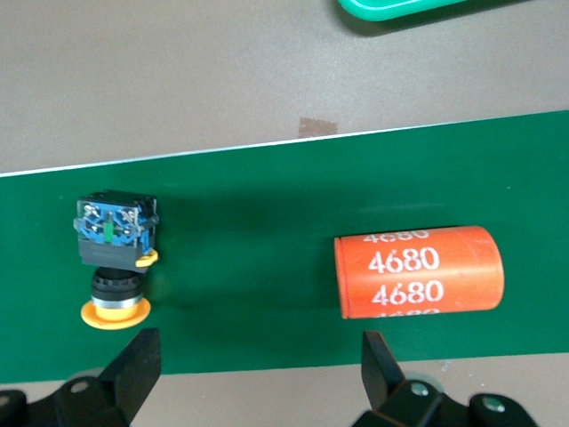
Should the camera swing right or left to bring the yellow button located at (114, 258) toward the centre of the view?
Left.
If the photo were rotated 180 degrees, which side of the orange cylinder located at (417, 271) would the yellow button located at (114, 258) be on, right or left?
Right.
